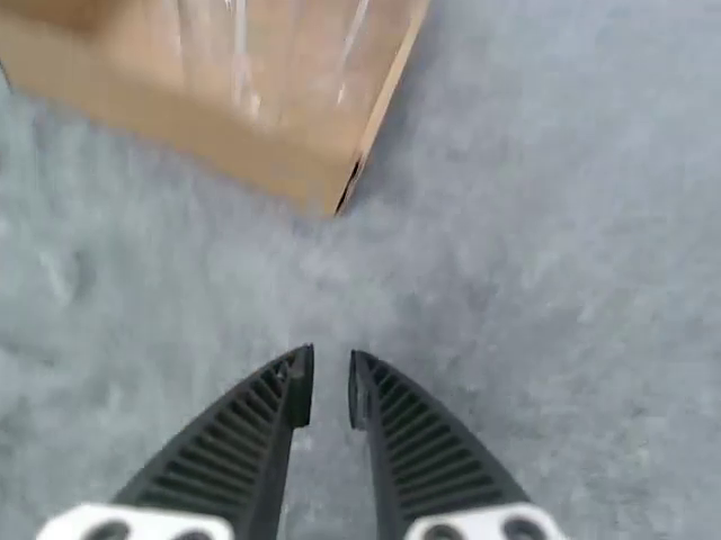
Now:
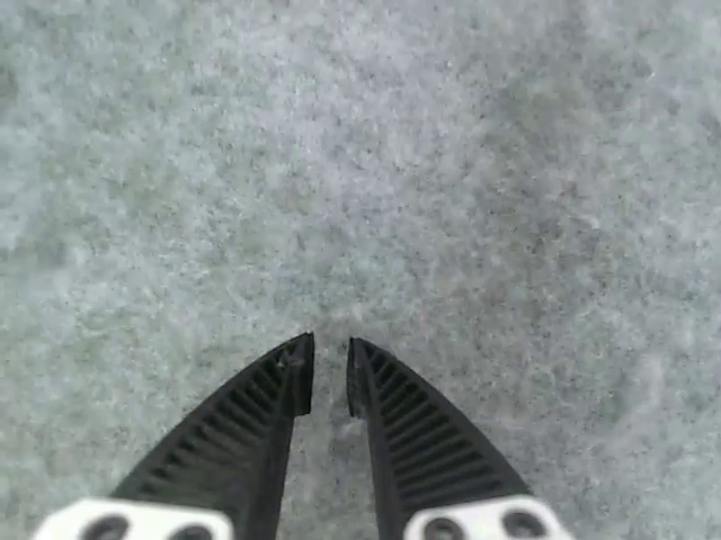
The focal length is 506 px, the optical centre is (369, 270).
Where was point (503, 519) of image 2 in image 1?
on the gripper
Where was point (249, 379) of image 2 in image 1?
on the gripper
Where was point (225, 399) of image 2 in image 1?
on the gripper
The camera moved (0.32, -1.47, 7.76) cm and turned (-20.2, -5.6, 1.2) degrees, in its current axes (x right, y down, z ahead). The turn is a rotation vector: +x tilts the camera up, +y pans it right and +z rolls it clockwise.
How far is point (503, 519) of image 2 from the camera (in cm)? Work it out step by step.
Same point in image 1: it moves with the camera, so can't triangulate
Depth by eye ~ 7.6 cm
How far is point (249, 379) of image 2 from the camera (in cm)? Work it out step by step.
Same point in image 1: it moves with the camera, so can't triangulate
Depth by eye ~ 10.6 cm
